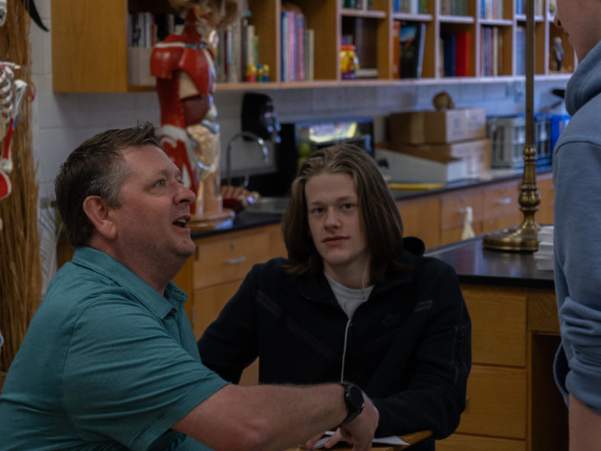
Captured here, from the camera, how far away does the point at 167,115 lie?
3834mm

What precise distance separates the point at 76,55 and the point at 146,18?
329mm

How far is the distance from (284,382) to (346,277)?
267 millimetres

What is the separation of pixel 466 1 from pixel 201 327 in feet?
11.0

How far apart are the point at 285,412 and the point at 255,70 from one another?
3.24 m

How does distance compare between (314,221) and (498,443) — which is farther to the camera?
(498,443)

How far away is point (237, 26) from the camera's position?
4.39 meters

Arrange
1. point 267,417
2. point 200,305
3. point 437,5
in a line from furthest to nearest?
1. point 437,5
2. point 200,305
3. point 267,417

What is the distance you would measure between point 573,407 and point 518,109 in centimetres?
654

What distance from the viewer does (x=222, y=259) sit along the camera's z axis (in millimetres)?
3884

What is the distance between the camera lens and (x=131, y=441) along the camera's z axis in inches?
52.6

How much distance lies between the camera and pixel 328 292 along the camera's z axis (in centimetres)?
210

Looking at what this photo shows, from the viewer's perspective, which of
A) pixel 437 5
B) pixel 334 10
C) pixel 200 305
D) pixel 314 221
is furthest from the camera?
pixel 437 5

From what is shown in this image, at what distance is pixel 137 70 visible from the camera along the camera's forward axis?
150 inches

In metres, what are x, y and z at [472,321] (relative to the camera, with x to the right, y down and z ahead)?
(0.48, 0.27, 2.68)

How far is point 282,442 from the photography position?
137 centimetres

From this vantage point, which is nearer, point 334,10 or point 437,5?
point 334,10

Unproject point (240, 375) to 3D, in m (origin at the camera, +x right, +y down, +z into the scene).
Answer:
(-0.14, 0.35, 2.23)

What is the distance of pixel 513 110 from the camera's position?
296 inches

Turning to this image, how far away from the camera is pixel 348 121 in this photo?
5.67 meters

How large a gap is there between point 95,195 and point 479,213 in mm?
4391

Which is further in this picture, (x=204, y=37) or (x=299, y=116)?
(x=299, y=116)

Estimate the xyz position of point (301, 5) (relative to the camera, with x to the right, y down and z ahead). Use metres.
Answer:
(0.01, -1.15, 5.04)
